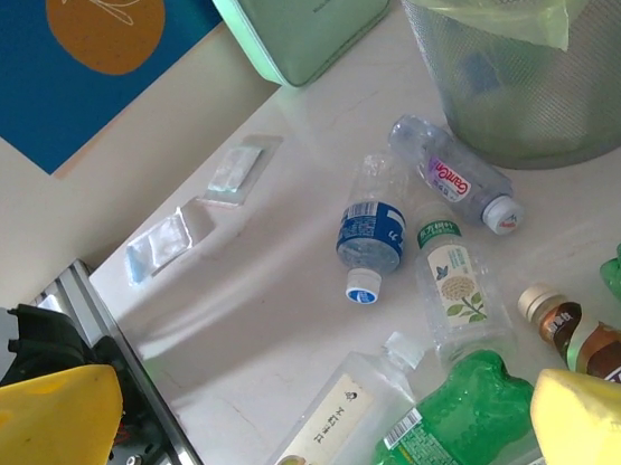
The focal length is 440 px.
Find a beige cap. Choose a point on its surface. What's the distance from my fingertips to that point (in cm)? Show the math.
Where the fingertips would meet: at (326, 389), depth ≈ 9.4 cm
Beige cap: at (537, 293), depth ≈ 33.5 cm
Forward = object depth - fingertip depth = 33.5 - 9.4 = 24.1 cm
Right of the fingertips ≈ 16.5 cm
Down from the fingertips ≈ 1.3 cm
Distance = √(forward² + right² + down²) = √(24.1² + 16.5² + 1.3²) = 29.2 cm
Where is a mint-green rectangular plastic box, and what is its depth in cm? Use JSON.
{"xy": [293, 15], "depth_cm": 65.0}
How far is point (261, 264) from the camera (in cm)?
52.8
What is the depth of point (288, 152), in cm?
64.0
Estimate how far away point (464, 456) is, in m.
0.274
